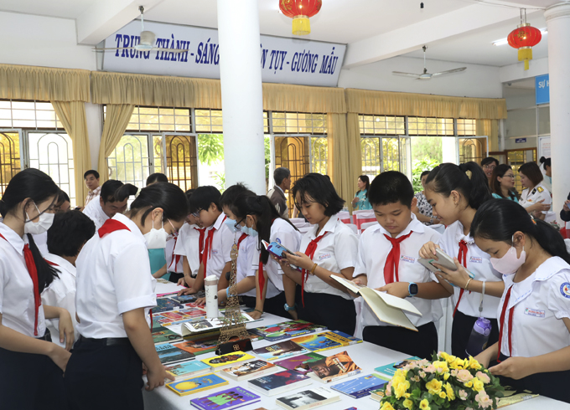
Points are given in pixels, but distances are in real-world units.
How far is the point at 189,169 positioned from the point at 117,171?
4.32ft

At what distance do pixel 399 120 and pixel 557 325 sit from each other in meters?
10.8

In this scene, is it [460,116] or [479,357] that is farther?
[460,116]

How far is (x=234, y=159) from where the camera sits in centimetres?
430

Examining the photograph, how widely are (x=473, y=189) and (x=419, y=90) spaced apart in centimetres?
1053

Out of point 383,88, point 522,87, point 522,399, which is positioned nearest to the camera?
point 522,399

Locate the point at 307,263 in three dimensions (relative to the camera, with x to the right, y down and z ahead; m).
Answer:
(0.11, 0.29, 2.47)

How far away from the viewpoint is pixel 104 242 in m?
1.70

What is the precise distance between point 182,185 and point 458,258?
745 centimetres

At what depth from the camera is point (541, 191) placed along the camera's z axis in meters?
6.02

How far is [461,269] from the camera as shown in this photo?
1.96 m

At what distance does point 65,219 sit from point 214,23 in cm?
704

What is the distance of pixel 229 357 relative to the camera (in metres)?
2.13

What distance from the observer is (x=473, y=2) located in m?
8.16

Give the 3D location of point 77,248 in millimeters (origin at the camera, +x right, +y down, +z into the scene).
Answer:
(-1088, 226, 2611)

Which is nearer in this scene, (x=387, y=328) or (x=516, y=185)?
(x=387, y=328)

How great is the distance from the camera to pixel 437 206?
2.25 meters

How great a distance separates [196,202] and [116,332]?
175 centimetres

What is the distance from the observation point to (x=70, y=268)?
2514 millimetres

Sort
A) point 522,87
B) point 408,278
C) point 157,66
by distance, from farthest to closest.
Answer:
point 522,87
point 157,66
point 408,278

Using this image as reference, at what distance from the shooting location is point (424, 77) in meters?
9.68

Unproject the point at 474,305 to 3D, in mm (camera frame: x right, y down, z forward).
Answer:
(831, 442, 2180)

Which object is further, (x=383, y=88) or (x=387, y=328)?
(x=383, y=88)
